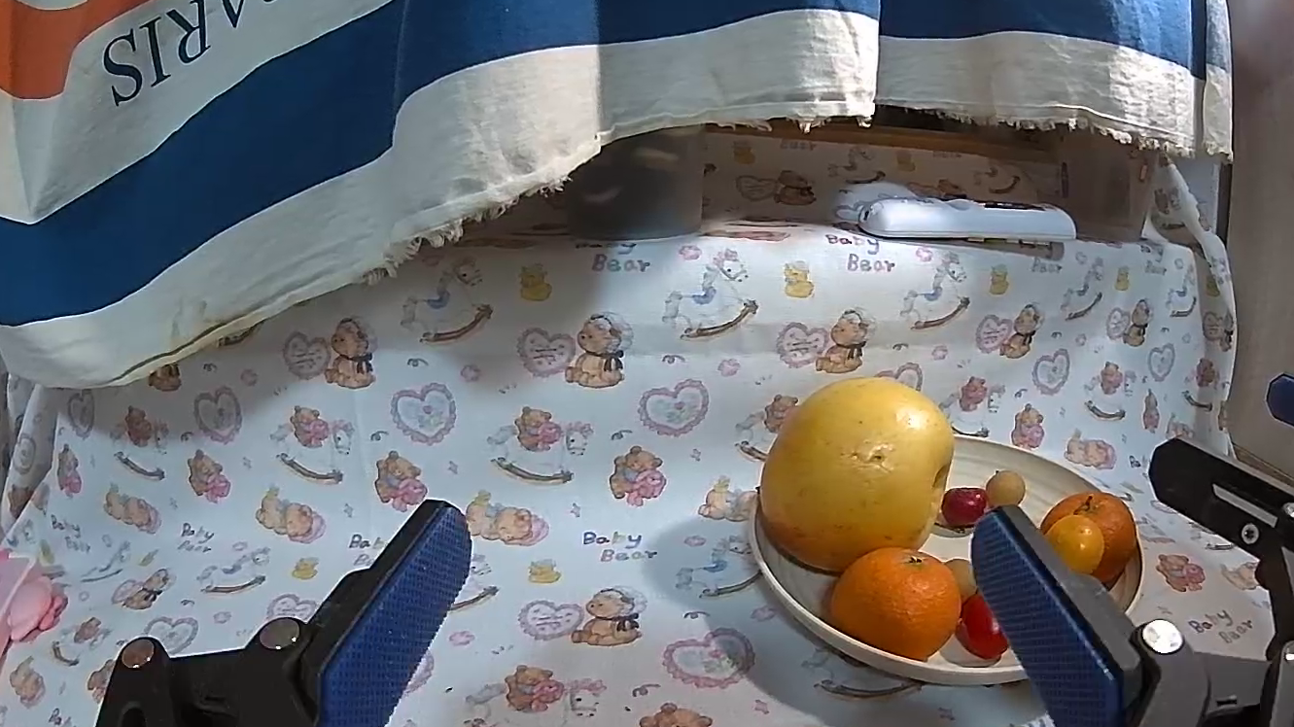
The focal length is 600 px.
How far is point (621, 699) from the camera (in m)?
0.192
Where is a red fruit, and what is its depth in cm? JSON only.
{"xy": [981, 634], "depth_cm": 19.7}
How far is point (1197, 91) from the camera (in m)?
0.273
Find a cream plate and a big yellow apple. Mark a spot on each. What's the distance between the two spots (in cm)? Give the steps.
Cream plate: pixel (803, 590), depth ≈ 23.1 cm
Big yellow apple: pixel (856, 467), depth ≈ 22.6 cm
Offset in the image plane ≈ 5.8 cm
Depth offset = 23.1 - 22.6 = 0.5 cm
Distance = √(offset in the image plane² + depth offset²) = √(5.8² + 0.5²) = 5.8 cm
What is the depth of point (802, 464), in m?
0.237
